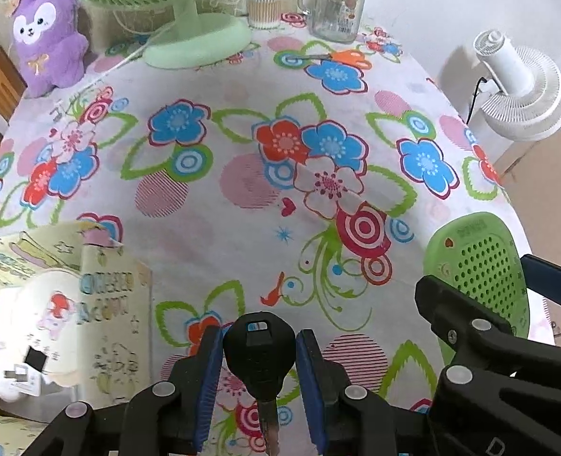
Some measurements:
> camera to the flowered tablecloth at pixel x=235, y=156 distance pls
I need it in cm.
28.7cm
> Depth to pixel x=305, y=146, please. I need it in cm.
29.9cm
> depth check: the black-headed key at pixel x=259, y=356 vs pixel x=434, y=375, which is farther
pixel x=434, y=375
> If I'm looking through this camera, how far away is pixel x=367, y=28, in cm?
45.2cm
